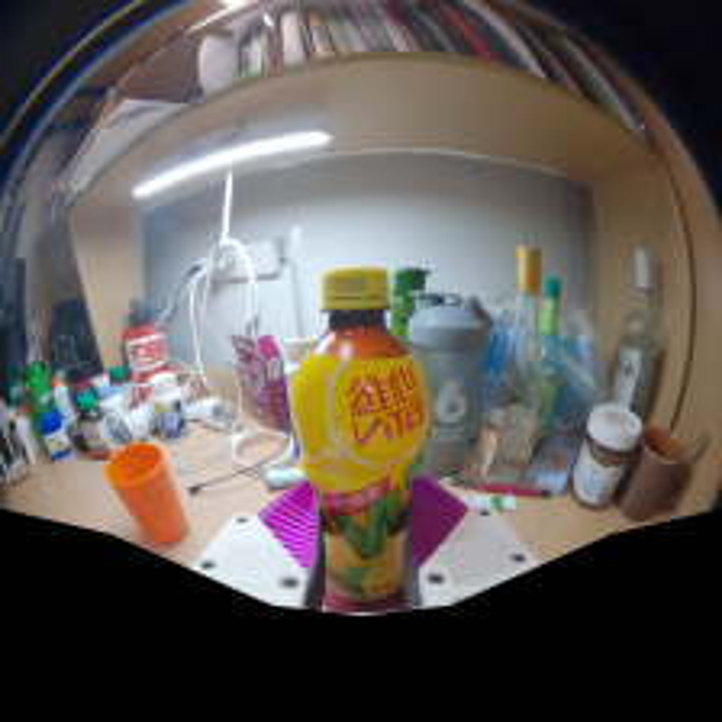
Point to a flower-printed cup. I can't answer that: there isn't a flower-printed cup in the photo.
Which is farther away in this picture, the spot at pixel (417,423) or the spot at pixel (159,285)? In terms of distance to the camera, between the spot at pixel (417,423) and the spot at pixel (159,285) the larger belongs to the spot at pixel (159,285).
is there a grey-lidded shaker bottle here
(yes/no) Yes.
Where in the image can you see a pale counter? (195,517)
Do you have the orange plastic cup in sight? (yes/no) Yes.
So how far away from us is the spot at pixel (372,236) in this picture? The camera is separated from the spot at pixel (372,236) by 52.7 centimeters.
